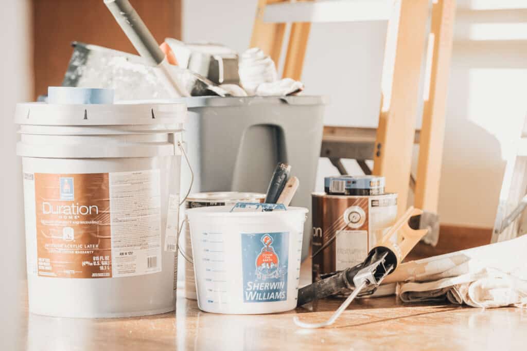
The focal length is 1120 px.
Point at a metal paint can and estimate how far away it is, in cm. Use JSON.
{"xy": [207, 203], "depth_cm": 209.7}
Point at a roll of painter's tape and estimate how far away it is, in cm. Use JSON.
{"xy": [80, 95], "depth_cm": 195.3}
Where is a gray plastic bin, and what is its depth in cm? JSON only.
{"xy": [255, 144], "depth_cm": 233.6}
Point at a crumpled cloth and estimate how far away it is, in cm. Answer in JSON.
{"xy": [264, 76], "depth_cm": 238.9}
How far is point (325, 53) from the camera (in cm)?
319.5
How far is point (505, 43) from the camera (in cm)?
278.5
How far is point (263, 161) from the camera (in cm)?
237.2
